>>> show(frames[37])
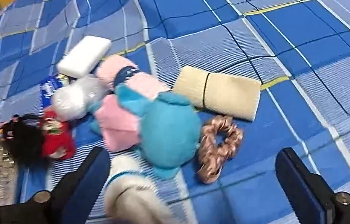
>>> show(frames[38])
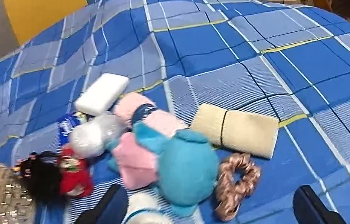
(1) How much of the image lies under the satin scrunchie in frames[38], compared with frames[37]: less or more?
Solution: less
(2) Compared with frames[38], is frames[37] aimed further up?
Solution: no
